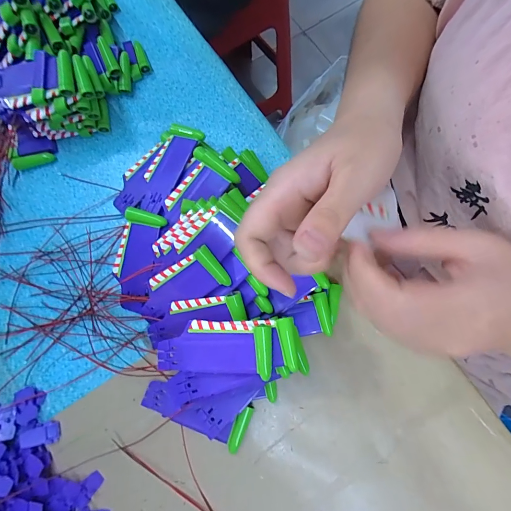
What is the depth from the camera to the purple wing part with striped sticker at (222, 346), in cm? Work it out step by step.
Edges: (158, 346), (273, 351)
Actual size parallel to the image plane ≈ 8.6 cm
Size in the image = √((273 - 158)² + (351 - 346)²) = 115 px
Focal length ≈ 320 px
Distance = focal length · actual size / size in the image = 320 · 8.6 / 115 = 23.9 cm
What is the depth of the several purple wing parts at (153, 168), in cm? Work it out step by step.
Edges: (178, 124), (122, 214)
Actual size parallel to the image plane ≈ 10.1 cm
Size in the image = √((178 - 122)² + (214 - 124)²) = 106 px
Distance = focal length · actual size / size in the image = 320 · 10.1 / 106 = 30.5 cm
